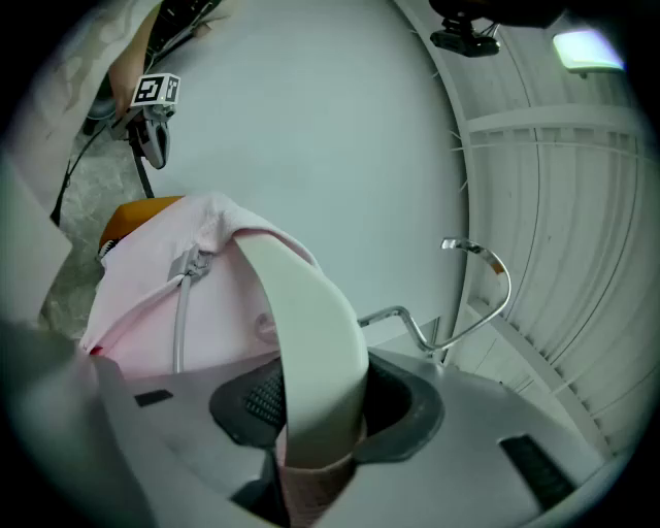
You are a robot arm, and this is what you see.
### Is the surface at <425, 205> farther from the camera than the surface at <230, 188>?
yep

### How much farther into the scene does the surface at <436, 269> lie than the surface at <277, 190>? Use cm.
44.2

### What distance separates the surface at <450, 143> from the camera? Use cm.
90.3

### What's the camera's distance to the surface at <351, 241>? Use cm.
115.8

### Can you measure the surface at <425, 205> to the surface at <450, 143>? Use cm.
61.4

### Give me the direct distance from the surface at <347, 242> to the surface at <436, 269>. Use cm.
99.7

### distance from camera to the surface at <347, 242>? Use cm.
115.9

